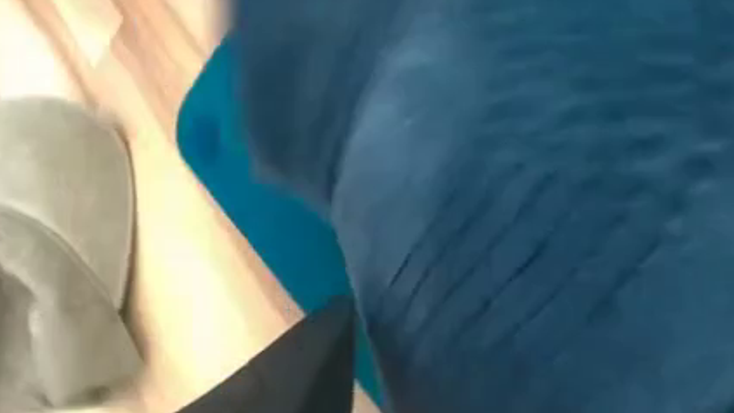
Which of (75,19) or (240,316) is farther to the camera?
(75,19)

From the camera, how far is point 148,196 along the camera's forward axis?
1.139 ft

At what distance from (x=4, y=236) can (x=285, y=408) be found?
13.30 inches

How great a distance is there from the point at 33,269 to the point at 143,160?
87 millimetres

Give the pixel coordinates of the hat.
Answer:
(613, 167)

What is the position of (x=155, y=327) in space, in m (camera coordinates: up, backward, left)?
(-0.070, -0.330, 0.123)

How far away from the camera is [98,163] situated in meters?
0.35

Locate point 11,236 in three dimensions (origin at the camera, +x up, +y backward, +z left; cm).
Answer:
(-1.8, -33.2, 20.7)

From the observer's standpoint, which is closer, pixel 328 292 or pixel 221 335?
pixel 328 292

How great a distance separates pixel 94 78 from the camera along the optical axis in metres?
0.39

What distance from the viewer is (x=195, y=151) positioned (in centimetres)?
23.3

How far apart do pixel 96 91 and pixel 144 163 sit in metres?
0.08

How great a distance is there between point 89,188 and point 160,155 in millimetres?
49

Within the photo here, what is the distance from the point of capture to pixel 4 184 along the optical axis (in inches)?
13.84

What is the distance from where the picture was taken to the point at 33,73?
43.7 centimetres

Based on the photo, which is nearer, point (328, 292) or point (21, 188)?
point (328, 292)

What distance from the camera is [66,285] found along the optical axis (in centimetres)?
32.1

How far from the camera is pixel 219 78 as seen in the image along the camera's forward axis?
0.753ft
